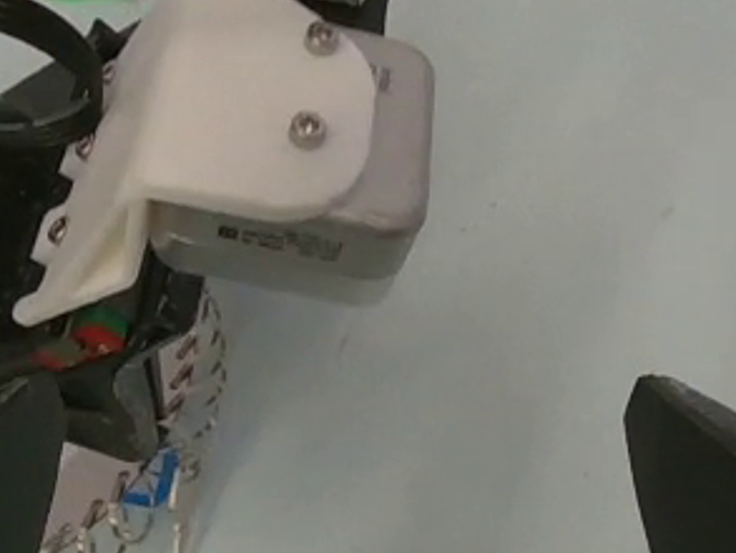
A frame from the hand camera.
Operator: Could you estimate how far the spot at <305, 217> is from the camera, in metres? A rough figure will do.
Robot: 0.15 metres
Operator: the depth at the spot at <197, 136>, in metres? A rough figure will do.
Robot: 0.15 metres
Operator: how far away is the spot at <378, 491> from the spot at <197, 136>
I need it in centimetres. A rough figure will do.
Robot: 21 centimetres
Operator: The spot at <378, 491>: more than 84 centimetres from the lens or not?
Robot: no
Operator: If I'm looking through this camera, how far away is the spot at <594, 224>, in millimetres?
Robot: 371 millimetres
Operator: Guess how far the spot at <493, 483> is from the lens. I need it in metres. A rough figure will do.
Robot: 0.33 metres
